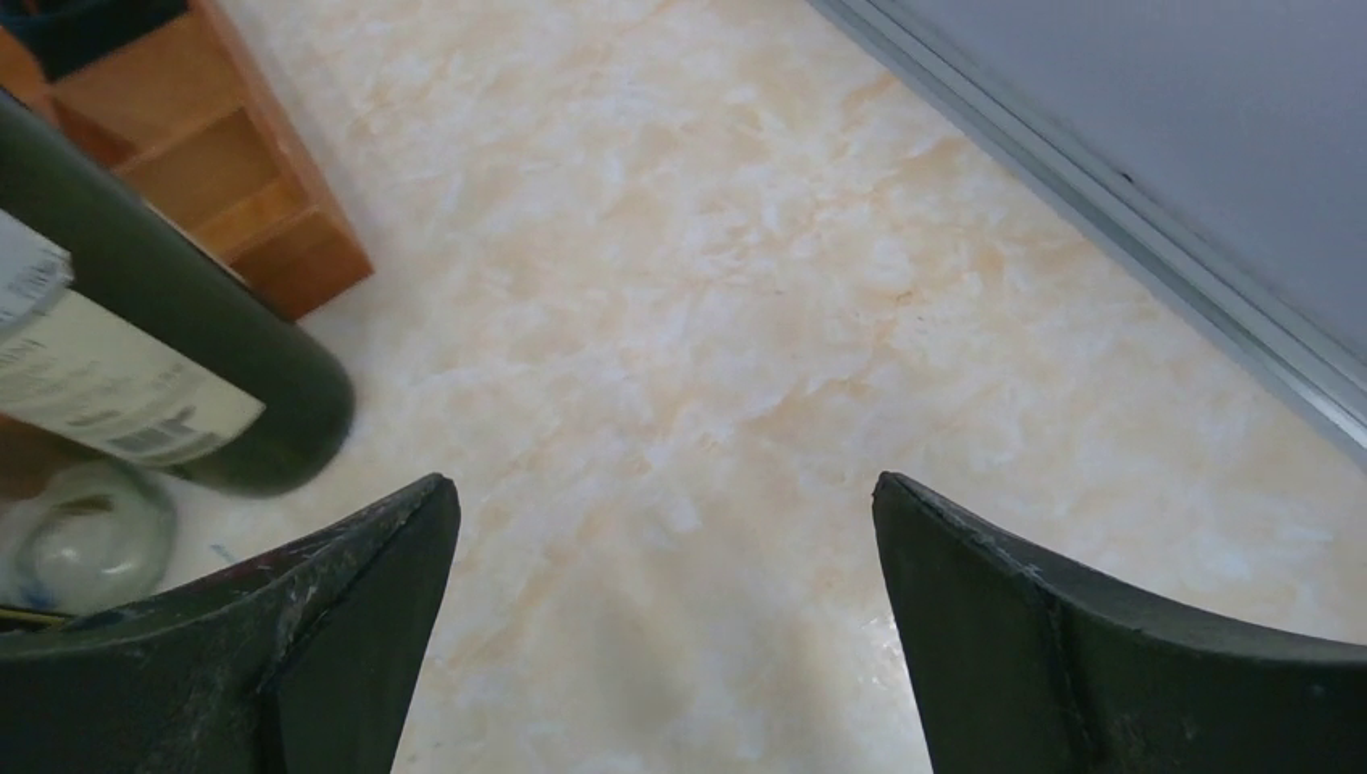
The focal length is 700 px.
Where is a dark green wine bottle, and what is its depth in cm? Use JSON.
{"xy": [220, 403], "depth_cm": 23.5}
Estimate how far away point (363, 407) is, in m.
0.306
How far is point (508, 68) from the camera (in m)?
0.384
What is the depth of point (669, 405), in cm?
28.7
